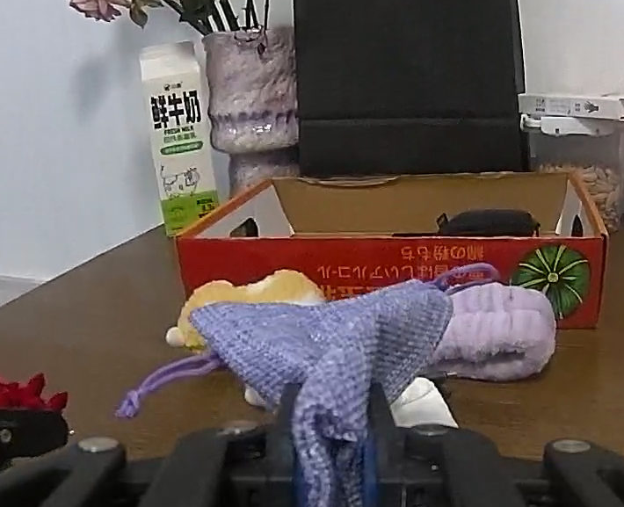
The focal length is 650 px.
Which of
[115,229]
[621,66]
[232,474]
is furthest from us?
[115,229]

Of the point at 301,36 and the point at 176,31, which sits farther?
the point at 176,31

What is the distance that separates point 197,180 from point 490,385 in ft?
1.64

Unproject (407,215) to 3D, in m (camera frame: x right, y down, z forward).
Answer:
(0.100, -0.040, 0.685)

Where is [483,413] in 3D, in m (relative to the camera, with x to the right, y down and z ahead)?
(0.098, 0.092, 0.360)

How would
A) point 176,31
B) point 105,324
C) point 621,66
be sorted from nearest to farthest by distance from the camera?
point 105,324 < point 621,66 < point 176,31

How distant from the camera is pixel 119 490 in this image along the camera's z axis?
0.278 ft

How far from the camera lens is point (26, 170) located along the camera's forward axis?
110.9 centimetres

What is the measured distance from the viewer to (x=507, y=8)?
0.60m

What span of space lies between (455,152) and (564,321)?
28.3cm

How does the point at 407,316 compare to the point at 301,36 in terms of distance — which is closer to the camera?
the point at 407,316

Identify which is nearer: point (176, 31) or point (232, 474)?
point (232, 474)

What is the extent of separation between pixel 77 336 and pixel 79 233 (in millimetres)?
622

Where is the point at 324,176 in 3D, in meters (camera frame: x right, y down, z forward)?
(0.015, -0.089, 0.753)

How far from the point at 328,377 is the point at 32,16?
109.2 centimetres

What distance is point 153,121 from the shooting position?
2.474 ft

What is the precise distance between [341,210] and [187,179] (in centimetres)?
20.4

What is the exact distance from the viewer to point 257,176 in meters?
0.79

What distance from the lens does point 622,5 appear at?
0.66 m

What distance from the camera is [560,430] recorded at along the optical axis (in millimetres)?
333

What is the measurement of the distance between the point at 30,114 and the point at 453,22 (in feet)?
2.53

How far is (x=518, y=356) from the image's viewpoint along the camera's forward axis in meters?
0.38

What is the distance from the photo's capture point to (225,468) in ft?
0.29
